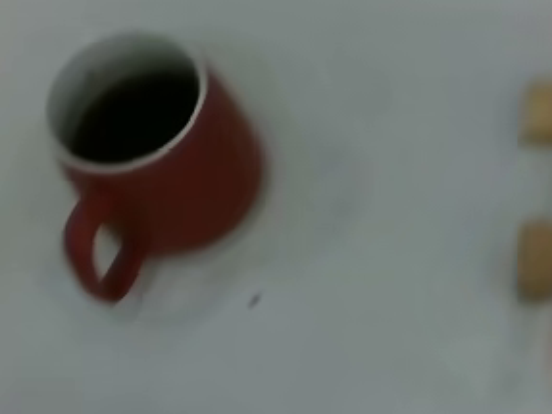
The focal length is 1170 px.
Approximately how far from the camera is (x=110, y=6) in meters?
0.664

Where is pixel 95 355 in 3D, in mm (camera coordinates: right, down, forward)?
(-88, 72, 561)

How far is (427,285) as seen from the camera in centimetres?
53.7

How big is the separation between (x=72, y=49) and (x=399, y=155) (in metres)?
0.201

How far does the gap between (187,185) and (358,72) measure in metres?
0.126

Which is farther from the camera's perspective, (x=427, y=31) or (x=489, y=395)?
(x=427, y=31)

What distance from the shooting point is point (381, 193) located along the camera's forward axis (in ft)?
1.858

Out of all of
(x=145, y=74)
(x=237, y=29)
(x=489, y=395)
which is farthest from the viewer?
(x=237, y=29)

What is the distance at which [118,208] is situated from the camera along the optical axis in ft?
1.731

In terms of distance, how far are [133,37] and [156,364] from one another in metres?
0.154

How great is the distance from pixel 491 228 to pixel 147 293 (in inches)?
6.61

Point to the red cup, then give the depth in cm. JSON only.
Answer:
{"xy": [164, 166], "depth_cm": 51.0}

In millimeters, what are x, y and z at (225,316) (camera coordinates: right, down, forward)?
(-24, 52, 554)

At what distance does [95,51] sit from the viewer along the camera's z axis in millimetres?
552

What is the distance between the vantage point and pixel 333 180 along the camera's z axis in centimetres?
57.6

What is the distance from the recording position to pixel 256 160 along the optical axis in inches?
22.80

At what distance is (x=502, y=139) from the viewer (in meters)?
0.566

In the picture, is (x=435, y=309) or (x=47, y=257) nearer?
(x=435, y=309)
